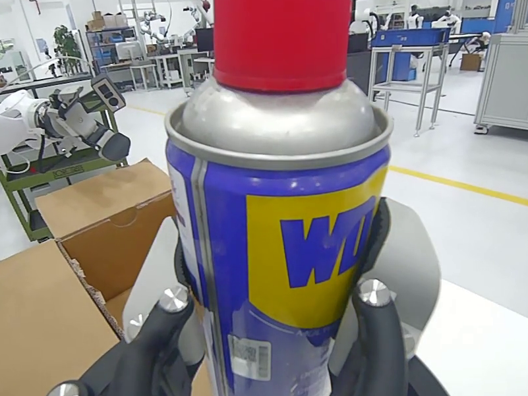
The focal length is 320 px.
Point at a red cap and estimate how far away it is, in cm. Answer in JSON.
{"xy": [283, 0], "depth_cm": 6.1}
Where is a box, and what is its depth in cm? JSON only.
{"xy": [49, 306], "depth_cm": 35.4}
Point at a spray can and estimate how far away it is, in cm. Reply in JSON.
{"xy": [280, 152], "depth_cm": 6.9}
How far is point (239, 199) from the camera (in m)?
0.071
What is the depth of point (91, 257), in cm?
52.8
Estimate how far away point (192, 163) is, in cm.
7.4
